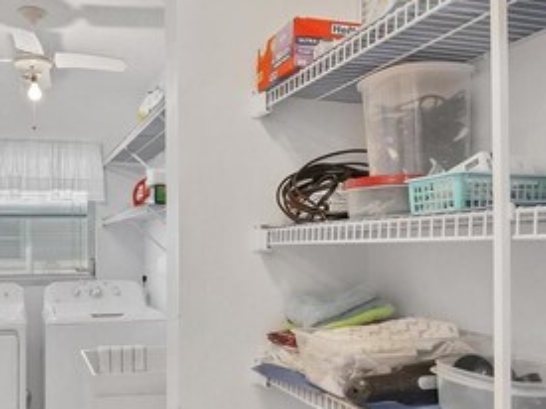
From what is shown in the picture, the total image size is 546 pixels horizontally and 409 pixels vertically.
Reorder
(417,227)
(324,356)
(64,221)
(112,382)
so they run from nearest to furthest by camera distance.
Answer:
1. (417,227)
2. (324,356)
3. (112,382)
4. (64,221)

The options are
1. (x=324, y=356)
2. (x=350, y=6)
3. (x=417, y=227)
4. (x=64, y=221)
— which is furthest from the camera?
(x=64, y=221)

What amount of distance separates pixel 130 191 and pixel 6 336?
1.52 metres

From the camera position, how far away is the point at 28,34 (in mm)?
2447

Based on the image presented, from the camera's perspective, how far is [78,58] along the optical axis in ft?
8.76

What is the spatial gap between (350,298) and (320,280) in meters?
0.10

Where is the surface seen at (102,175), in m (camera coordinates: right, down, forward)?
(-1.27, -0.21, 3.96)

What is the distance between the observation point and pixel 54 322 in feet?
10.1

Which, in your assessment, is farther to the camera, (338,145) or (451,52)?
(338,145)

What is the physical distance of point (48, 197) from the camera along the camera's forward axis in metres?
3.77

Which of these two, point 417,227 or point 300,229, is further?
point 300,229

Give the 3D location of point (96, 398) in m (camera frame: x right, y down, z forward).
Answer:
(-0.66, 0.73, 1.96)

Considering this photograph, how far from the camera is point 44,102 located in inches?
151

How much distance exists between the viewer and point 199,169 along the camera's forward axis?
52.1 inches

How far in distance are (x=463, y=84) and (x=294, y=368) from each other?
65cm

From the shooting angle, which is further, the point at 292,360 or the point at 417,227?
the point at 292,360

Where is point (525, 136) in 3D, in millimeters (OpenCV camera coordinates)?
(434, -117, 1113)

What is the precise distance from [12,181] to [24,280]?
722 millimetres

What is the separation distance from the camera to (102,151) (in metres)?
4.01

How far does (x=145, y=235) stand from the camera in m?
4.07

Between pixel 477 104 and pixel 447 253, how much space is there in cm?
31

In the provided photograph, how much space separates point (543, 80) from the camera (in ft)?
3.57

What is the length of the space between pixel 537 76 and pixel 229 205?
25.6 inches
